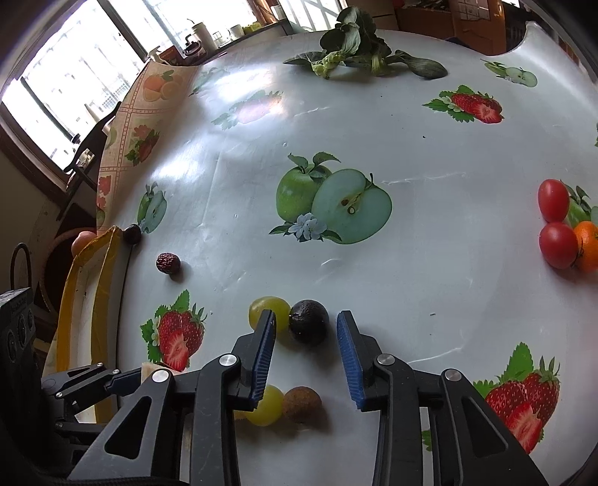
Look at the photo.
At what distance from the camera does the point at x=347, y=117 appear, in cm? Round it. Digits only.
19
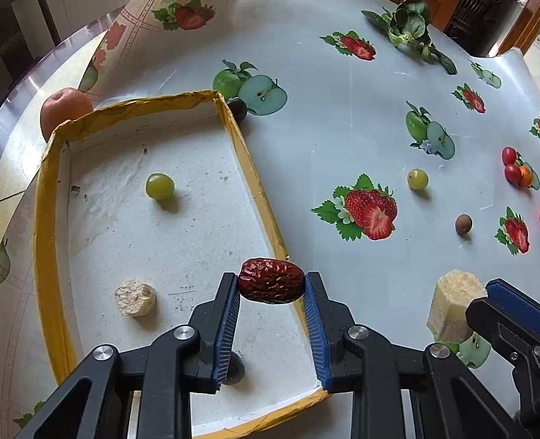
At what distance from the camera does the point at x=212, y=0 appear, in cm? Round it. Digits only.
32
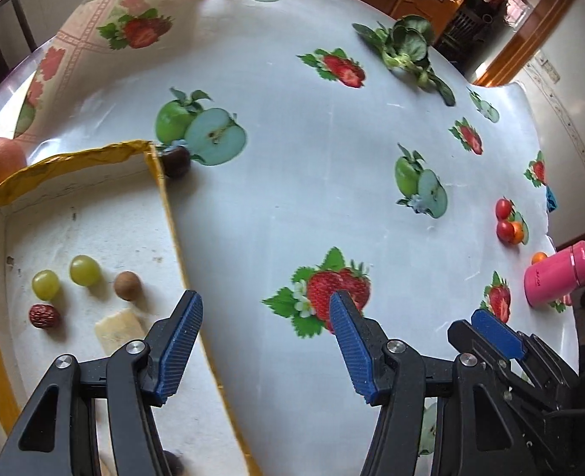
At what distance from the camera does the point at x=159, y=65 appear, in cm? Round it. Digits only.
21
